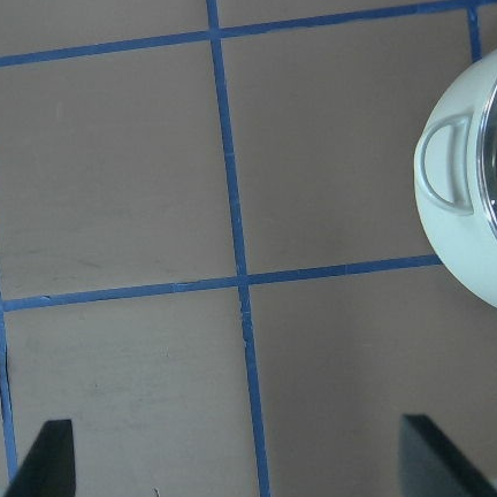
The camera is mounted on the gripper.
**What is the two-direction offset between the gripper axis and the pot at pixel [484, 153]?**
right by 0.190 meters and up by 0.094 meters

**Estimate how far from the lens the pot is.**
about 0.366 meters

